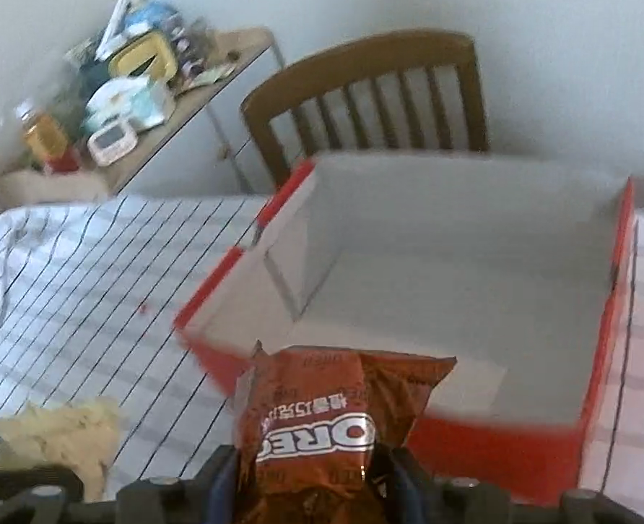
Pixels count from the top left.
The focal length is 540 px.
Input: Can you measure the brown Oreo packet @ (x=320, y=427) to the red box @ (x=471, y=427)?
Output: 6.0 in
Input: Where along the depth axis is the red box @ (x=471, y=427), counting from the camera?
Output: 9.9 in
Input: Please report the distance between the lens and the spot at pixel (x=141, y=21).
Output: 43.3 in
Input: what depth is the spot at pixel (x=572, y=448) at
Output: 9.1 in
